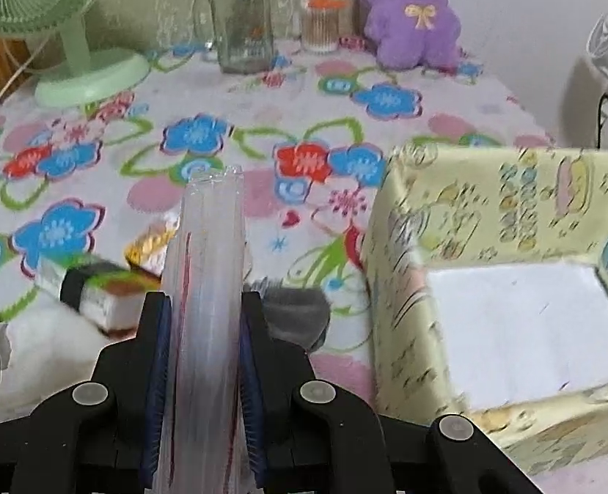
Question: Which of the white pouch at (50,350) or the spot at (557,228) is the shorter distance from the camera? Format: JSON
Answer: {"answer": "white pouch at (50,350)"}

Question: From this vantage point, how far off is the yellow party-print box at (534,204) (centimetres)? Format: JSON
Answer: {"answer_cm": 26}

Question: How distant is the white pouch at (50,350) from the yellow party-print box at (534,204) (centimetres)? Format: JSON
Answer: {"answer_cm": 30}

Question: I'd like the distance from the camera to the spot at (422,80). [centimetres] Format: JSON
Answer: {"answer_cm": 54}

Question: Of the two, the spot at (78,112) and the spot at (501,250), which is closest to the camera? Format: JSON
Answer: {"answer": "spot at (501,250)"}

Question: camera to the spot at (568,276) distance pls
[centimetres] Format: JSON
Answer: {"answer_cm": 29}

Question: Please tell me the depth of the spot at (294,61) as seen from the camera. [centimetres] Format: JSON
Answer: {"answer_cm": 58}

